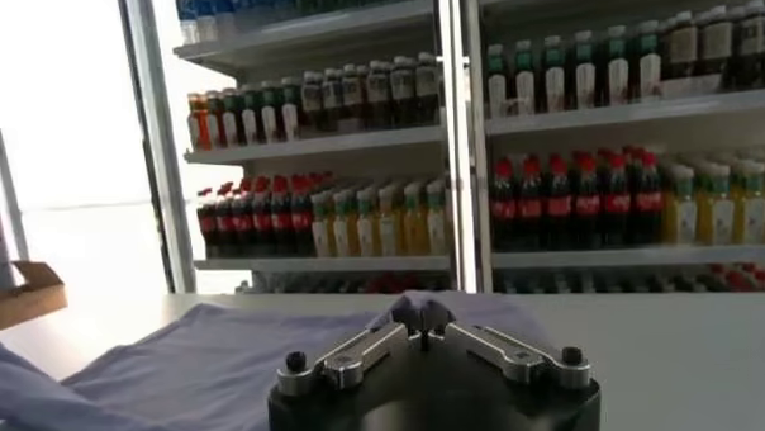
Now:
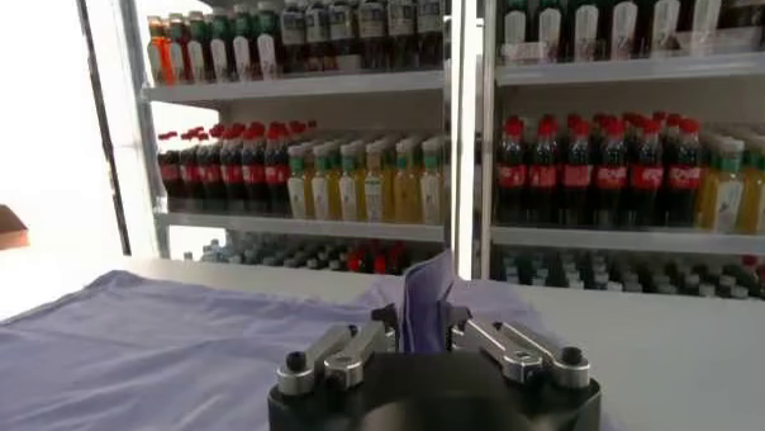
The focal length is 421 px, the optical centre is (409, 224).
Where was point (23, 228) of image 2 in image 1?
[59, 283]
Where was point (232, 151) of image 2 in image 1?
[262, 202]
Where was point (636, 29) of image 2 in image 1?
[595, 84]
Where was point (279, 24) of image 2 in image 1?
[300, 95]
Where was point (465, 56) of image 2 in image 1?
[458, 112]
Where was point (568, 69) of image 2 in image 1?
[543, 118]
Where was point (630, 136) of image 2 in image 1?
[601, 169]
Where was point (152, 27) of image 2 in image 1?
[191, 102]
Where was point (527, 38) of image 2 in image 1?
[508, 95]
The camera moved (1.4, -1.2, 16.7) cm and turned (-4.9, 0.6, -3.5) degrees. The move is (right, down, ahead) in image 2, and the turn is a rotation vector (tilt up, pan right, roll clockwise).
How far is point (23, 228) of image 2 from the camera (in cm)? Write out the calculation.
Match in image 1: (59, 283)
Lens distortion: small
Without the rotation = (59, 283) rotated by (4.9, -0.6, 3.5) degrees = (52, 225)
Shift in x = 52 - 23 = 29 px
Pixels from centre = 52 - 409 = -357 px
Depth = (focal length · move right - pixels from centre · move ahead) / shift = (421 · 1.4 - (-357) · 16.7) / 29 = (589.4 - (-5961.9)) / 29 = 6551.3 / 29 = 225.9 cm
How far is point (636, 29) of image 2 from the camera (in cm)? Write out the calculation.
Match in image 1: (595, 84)
Lens distortion: small
Without the rotation = (595, 84) rotated by (4.9, -0.6, 3.5) degrees = (605, 56)
Shift in x = 605 - 636 = -31 px
Pixels from centre = 605 - 409 = 196 px
Depth = (focal length · move right - pixels from centre · move ahead) / shift = (421 · 1.4 - 196 · 16.7) / (-31) = (589.4 - 3273.2) / (-31) = -2683.8 / (-31) = 86.6 cm
